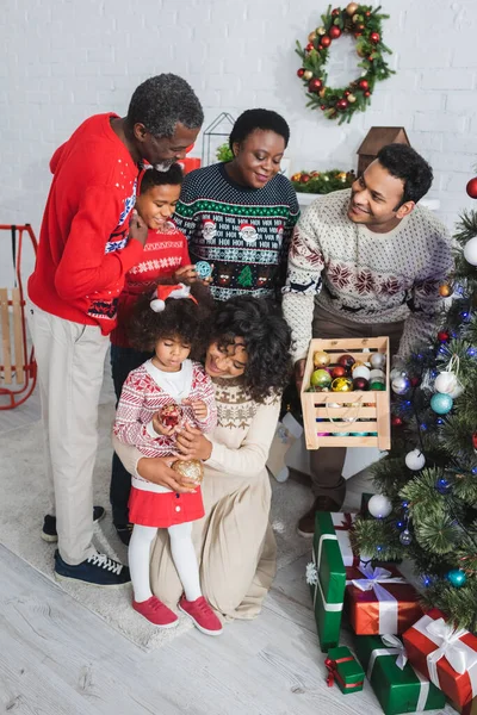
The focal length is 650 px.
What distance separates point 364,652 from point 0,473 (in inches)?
62.2

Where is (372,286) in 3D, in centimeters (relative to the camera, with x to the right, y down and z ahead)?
(40, -21, 194)

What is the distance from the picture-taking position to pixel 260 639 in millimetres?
1753

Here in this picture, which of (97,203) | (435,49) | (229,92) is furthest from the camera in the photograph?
(229,92)

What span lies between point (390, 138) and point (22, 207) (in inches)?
114

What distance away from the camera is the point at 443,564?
1.64 meters

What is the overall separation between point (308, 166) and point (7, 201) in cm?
246

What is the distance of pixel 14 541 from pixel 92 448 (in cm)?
57

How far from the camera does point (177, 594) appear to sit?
1817 millimetres

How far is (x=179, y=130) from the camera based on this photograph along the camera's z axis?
145 centimetres

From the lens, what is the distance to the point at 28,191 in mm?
4543

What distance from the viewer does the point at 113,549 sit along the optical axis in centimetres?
211

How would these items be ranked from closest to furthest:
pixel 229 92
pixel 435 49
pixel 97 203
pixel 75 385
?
1. pixel 97 203
2. pixel 75 385
3. pixel 435 49
4. pixel 229 92

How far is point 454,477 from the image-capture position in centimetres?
158

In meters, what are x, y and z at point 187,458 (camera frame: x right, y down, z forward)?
(-0.13, 0.25, 1.61)

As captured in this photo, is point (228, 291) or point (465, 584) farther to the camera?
point (228, 291)

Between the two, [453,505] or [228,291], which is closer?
[453,505]

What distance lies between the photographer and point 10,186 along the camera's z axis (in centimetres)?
464

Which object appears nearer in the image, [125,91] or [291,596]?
[291,596]

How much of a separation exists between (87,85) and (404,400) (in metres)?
3.29

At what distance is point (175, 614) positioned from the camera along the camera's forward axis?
1797 mm

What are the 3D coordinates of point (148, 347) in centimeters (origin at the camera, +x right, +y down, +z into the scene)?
(-24, -3, 170)

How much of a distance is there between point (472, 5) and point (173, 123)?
6.46 feet
